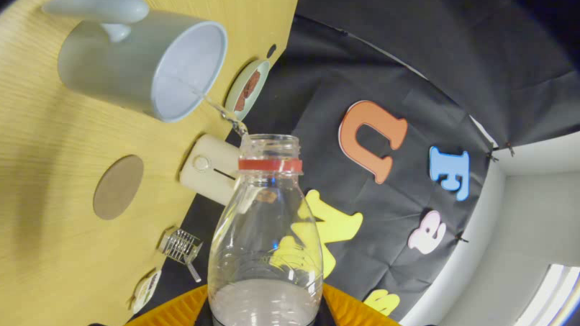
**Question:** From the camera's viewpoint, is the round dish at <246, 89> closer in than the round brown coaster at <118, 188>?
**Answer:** Nope

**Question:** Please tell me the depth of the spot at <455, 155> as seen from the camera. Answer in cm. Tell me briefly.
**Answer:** The spot at <455, 155> has a depth from the camera of 105.3 cm.

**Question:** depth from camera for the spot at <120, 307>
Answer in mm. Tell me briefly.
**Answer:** In this image, the depth of the spot at <120, 307> is roughly 356 mm.

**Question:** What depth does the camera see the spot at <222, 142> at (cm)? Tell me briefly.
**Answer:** The depth of the spot at <222, 142> is 50.9 cm.

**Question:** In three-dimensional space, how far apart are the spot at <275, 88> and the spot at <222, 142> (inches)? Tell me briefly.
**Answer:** Measured in 3D, the distance from the spot at <275, 88> to the spot at <222, 142> is 17.8 in.

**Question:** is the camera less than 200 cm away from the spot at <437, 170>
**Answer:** Yep

